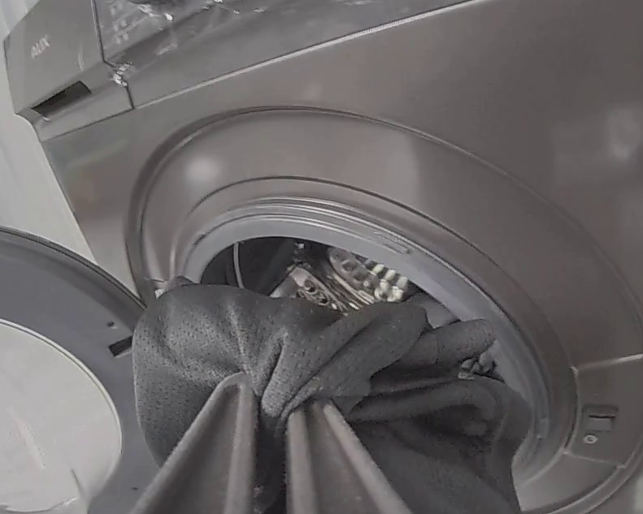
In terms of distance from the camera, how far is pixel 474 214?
0.695 feet

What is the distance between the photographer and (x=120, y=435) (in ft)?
1.467

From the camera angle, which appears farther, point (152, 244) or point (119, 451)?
point (119, 451)

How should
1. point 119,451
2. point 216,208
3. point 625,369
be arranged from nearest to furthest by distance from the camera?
point 625,369, point 216,208, point 119,451

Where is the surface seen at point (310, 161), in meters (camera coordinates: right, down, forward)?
(-0.006, -0.055, 0.243)

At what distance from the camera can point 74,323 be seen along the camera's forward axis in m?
0.380

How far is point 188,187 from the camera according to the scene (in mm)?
312

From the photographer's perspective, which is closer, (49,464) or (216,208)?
(216,208)

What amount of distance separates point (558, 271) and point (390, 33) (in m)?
0.144

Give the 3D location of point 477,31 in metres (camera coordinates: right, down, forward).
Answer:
(0.066, -0.088, 0.151)

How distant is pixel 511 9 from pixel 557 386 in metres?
0.217

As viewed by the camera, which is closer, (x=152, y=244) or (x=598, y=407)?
(x=598, y=407)

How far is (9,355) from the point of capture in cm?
36.6

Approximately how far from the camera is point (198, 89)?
234 mm

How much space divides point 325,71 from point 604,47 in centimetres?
12.3

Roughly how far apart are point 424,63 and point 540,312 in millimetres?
150

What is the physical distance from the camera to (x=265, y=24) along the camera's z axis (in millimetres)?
189

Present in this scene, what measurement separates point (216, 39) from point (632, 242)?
23.4 centimetres

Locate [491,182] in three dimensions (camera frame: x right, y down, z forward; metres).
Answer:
(0.081, -0.033, 0.194)

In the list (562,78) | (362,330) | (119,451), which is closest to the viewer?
(362,330)

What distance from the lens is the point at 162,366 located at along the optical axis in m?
0.101

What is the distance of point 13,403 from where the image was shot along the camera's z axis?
386 millimetres

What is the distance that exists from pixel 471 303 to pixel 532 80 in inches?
5.08
